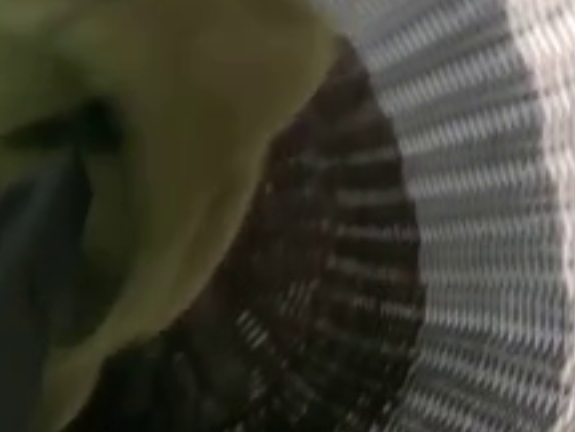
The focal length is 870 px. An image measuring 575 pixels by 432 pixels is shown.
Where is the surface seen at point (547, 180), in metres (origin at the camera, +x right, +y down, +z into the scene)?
(0.142, -0.020, 0.461)

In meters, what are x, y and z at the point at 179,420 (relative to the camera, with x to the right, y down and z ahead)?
(-0.076, 0.145, 0.623)

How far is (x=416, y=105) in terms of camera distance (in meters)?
0.543

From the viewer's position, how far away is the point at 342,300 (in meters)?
0.637

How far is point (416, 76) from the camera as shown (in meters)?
0.531

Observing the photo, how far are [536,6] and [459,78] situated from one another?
3.21 inches

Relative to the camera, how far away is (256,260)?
646mm

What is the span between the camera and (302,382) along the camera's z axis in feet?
2.091

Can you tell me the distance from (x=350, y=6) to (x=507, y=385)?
253 mm

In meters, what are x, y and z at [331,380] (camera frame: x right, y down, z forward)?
(0.033, 0.120, 0.634)

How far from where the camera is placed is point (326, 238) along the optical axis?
2.083ft

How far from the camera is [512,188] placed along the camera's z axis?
490 millimetres

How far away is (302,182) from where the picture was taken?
24.93 inches

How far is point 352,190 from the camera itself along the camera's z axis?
618 millimetres
